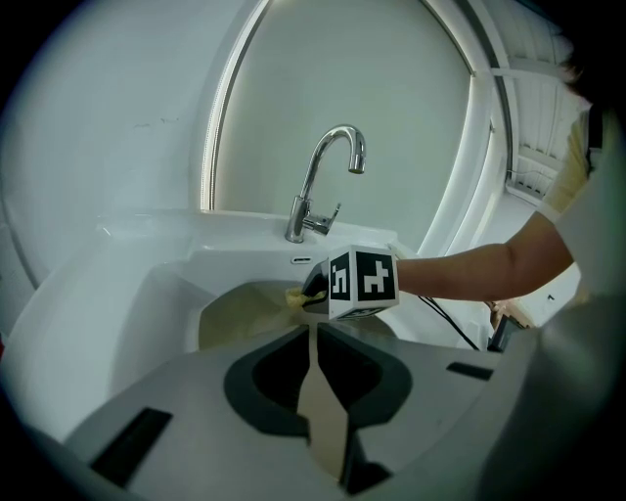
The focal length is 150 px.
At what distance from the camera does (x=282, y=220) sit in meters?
0.363

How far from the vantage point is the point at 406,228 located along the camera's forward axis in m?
0.929

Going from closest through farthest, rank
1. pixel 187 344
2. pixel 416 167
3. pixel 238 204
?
pixel 187 344 → pixel 238 204 → pixel 416 167

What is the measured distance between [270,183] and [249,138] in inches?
6.17

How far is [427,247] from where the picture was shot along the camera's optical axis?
1137 mm

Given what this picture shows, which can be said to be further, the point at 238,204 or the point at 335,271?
the point at 238,204

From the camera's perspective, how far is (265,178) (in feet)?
1.459

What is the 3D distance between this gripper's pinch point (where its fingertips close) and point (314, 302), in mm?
165

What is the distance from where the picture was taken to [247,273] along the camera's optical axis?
28.9cm

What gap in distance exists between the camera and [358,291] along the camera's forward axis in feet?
0.460

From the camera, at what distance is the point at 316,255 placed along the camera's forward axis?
1.180 ft

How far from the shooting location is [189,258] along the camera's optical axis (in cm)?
22.1

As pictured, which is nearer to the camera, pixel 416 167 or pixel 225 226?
pixel 225 226

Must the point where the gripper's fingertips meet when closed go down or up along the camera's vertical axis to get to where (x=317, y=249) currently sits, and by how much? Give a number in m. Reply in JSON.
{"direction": "up", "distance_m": 0.057}

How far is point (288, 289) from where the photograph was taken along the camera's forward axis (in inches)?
12.94

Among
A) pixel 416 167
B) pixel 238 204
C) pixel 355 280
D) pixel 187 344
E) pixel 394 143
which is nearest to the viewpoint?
pixel 355 280

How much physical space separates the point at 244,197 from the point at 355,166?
1.281 ft

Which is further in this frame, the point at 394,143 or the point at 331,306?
the point at 394,143

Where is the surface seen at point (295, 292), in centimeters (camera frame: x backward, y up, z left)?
(-30.6, -8.9, 3.5)

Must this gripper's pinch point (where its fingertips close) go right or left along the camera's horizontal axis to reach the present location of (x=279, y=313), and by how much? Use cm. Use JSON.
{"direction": "left", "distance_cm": 8.2}

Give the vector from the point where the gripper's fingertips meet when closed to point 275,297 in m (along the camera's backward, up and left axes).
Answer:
(-0.205, -0.053, 0.091)

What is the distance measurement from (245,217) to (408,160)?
0.855 m

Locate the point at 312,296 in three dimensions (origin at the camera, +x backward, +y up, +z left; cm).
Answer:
(-29.5, -9.6, 0.0)

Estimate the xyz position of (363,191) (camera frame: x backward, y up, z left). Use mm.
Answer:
(-630, 271, -232)

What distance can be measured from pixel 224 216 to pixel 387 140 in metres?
0.734

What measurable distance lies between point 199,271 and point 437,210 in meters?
1.571

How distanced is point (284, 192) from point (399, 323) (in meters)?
0.551
